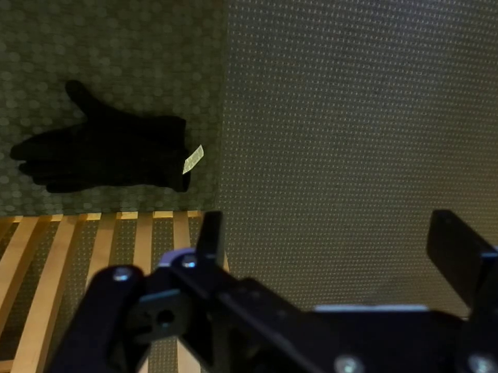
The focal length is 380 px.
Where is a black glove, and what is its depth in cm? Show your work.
Pixel: (118, 151)
Edge pixels: (32, 137), (183, 135)
Span in the image = sqrt((183 - 32)^2 + (137 - 135)^2) = 151 px
Physical span ≈ 22.2 cm
Depth = focal length * physical span / span in the image = 380 * 22.2 / 151 = 55.9 cm
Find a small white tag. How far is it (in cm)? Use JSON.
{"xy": [191, 161], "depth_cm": 62.9}
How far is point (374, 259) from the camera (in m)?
1.833
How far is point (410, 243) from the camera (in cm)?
183.8
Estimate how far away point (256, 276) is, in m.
1.726
